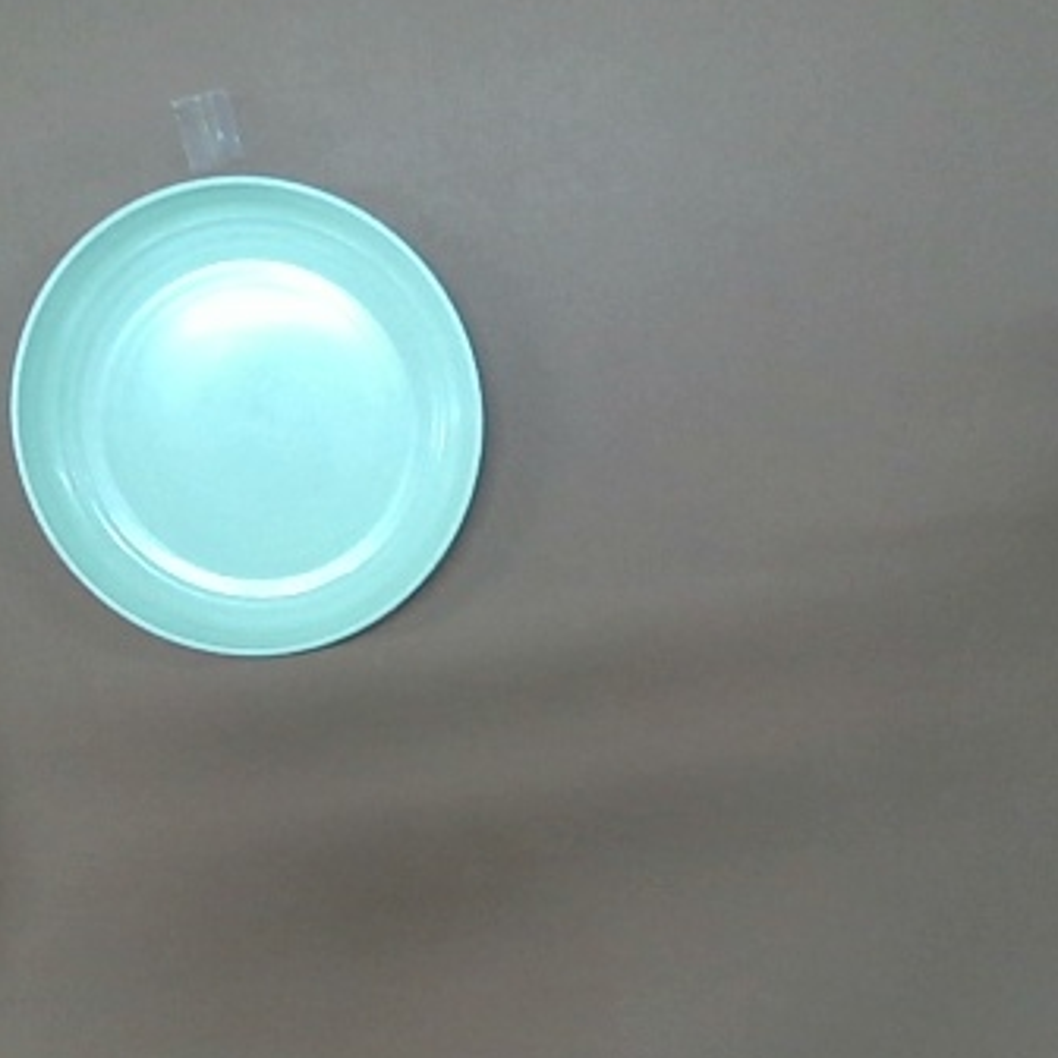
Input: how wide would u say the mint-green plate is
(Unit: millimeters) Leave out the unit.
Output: 199
